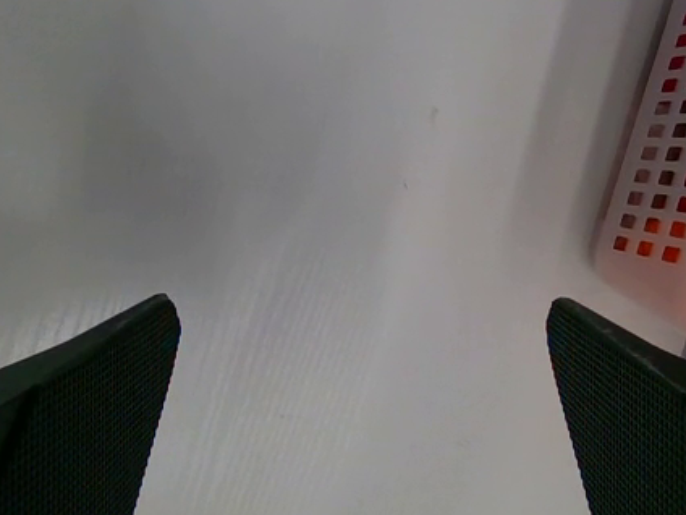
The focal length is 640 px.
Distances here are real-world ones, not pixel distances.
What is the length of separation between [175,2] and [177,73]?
0.019 meters

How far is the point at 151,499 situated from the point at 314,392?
0.063m

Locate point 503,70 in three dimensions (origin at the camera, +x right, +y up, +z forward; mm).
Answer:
(63, 73, 243)

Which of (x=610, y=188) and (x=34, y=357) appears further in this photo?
(x=610, y=188)

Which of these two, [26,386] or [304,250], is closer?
[26,386]

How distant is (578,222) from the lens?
288mm

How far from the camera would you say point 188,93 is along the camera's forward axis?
0.595 ft

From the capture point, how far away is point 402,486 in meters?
0.264

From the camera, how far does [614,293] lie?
31.5cm

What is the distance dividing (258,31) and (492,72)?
3.88 inches

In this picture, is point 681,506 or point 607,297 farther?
point 607,297

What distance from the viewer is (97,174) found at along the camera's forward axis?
174 mm

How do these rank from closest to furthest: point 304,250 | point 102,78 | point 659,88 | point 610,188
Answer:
point 102,78 < point 304,250 < point 659,88 < point 610,188

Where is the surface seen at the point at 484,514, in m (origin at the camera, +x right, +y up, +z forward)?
(0.066, -0.120, 0.297)

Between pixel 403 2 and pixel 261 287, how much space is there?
10.8 centimetres

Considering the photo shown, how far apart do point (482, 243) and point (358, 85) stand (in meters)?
0.088

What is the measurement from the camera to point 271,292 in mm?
211

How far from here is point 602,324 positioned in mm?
123

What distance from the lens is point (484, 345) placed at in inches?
10.70

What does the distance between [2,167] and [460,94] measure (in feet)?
0.505

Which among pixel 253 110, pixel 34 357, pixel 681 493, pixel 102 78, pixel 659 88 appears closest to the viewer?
pixel 681 493

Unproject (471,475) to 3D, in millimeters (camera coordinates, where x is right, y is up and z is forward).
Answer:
(58, -98, 286)

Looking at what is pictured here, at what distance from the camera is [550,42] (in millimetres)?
253
